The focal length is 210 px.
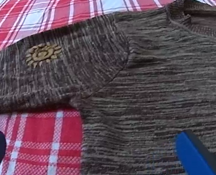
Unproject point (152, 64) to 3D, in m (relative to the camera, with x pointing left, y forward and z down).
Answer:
(-0.053, 0.239, -0.027)

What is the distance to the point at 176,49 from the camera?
0.253m

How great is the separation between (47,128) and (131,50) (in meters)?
0.135

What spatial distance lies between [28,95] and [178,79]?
166mm

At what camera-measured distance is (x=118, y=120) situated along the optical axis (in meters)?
0.192

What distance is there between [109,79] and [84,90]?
0.030 m

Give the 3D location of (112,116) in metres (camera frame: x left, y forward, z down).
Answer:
(-0.005, 0.195, 0.028)

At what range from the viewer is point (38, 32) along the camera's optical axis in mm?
343

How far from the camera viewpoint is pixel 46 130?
19.7cm

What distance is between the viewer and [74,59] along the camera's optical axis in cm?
26.8

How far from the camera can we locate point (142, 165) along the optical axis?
0.158 meters

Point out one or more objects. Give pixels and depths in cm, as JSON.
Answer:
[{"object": "brown knit sweater", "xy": [195, 92], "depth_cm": 20.3}]

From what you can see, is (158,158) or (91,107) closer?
(158,158)

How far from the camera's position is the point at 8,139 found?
19.1 cm

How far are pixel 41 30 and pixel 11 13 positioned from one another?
0.154 m

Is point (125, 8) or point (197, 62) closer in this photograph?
point (197, 62)

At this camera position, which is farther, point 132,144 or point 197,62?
point 197,62

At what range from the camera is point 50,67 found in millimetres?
262
